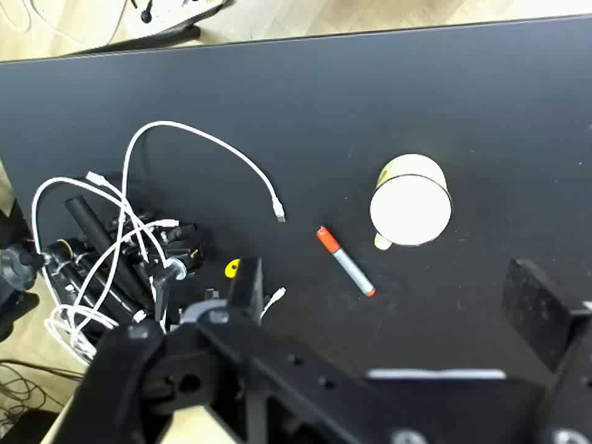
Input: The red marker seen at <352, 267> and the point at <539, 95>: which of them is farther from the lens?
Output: red marker seen at <352, 267>
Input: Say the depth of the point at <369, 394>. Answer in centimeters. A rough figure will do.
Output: 8
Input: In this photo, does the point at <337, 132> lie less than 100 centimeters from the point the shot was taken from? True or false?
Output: True.
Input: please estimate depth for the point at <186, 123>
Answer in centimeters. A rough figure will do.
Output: 65
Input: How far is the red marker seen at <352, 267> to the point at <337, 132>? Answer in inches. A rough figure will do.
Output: 8
